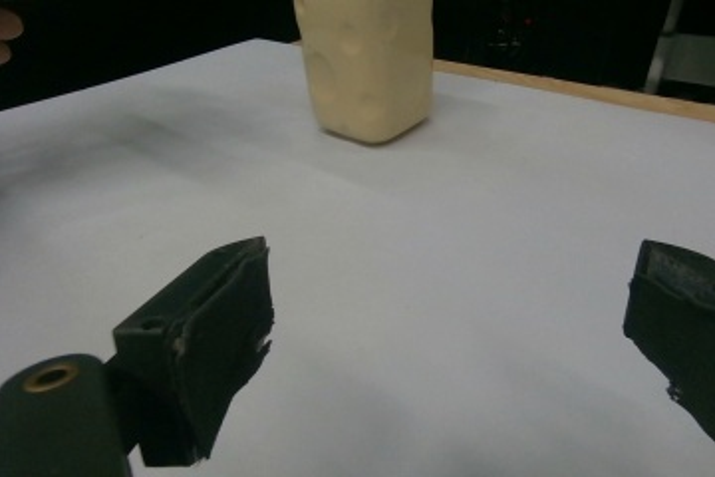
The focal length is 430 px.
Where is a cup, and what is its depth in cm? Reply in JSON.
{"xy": [368, 64], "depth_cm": 29.9}
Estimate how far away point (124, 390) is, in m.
0.063
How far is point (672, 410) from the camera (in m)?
0.164
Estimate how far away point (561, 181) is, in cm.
29.3
